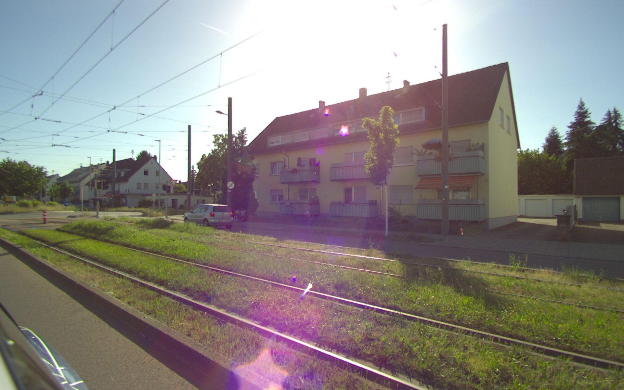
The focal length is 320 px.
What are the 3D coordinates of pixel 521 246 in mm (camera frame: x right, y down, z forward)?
(7929, 1888, 11977)

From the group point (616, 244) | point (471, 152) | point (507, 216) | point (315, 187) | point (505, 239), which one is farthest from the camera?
point (315, 187)

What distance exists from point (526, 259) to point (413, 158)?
14.7 m

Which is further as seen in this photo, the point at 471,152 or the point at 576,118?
the point at 576,118

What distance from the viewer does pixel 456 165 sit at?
1988cm

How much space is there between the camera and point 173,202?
68448 millimetres

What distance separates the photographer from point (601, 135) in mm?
41636

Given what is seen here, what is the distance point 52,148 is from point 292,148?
760 inches

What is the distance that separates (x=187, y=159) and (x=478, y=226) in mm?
29681

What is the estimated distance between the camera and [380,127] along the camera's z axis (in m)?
15.0

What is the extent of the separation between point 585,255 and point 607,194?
859 inches

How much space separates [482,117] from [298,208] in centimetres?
1530

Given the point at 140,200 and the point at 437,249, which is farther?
the point at 140,200

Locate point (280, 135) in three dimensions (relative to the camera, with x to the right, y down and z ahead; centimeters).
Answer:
(-262, -566, 3246)

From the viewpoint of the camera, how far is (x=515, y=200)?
1070 inches

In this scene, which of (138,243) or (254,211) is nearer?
(138,243)

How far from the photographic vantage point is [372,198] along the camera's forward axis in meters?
25.3

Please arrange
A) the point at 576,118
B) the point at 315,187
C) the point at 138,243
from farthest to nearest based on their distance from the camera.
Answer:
the point at 576,118
the point at 315,187
the point at 138,243

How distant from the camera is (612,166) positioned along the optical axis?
27.0m

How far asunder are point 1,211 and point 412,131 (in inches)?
1650

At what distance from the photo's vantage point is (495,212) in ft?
69.5

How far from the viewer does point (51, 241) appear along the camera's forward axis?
1147cm

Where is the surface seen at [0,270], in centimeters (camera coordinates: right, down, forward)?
(-665, 161, 703)
